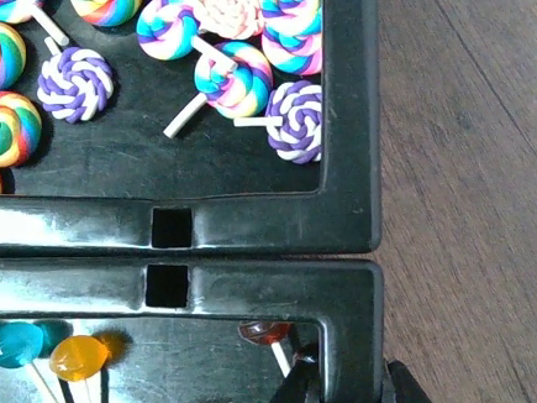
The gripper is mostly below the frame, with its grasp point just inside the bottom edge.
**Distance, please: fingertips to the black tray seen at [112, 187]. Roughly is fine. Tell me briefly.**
0.11 m in a straight line.

